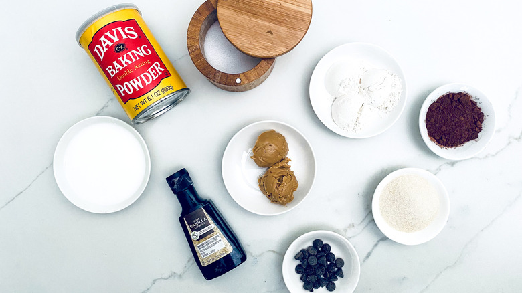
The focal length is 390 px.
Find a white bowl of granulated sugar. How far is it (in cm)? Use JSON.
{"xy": [411, 206], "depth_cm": 39.2}
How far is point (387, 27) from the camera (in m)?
0.420
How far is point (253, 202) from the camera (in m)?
0.404
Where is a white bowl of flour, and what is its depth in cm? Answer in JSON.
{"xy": [358, 90], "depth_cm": 39.4}
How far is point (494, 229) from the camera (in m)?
0.424
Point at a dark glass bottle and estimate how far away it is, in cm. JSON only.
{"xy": [205, 229], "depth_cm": 38.6}
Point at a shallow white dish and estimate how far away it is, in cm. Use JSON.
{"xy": [102, 164], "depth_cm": 40.5}
